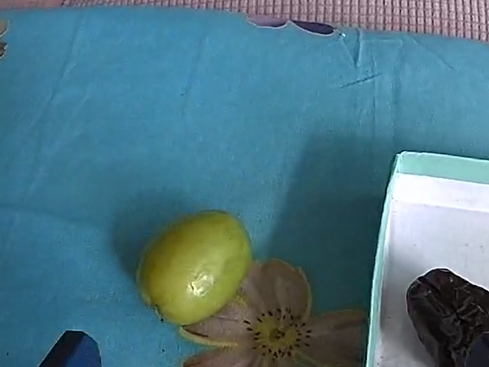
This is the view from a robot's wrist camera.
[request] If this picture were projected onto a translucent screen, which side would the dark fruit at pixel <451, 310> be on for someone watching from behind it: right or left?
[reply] left
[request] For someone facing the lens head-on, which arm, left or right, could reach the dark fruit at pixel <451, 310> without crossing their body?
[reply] left
